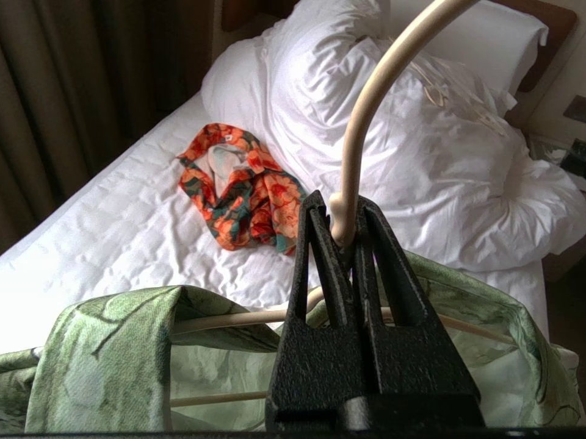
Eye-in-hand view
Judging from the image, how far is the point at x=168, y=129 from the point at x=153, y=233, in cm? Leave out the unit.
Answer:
40
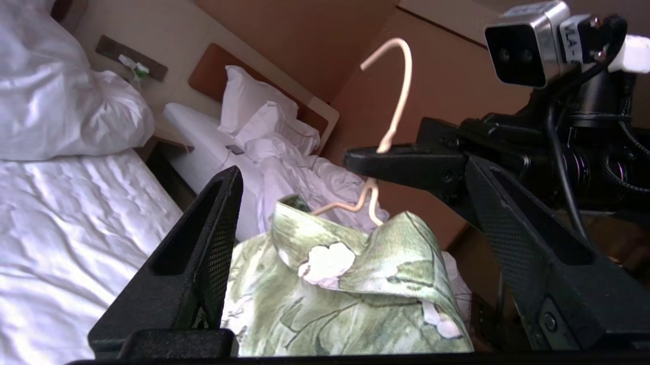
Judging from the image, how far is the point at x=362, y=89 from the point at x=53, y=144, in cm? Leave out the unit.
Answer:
252
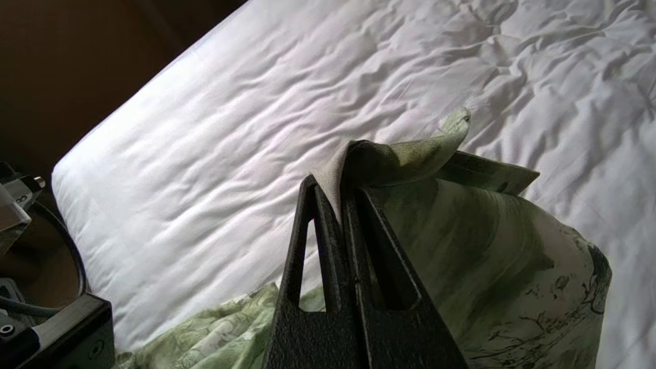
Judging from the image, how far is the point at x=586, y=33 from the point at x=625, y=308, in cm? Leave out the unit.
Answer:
39
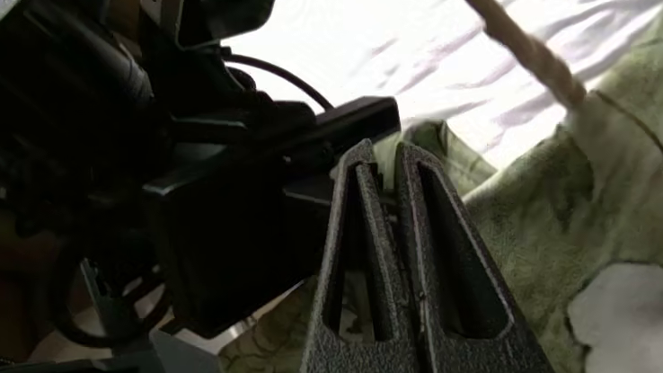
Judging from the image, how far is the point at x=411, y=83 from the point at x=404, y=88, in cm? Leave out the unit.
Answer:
1
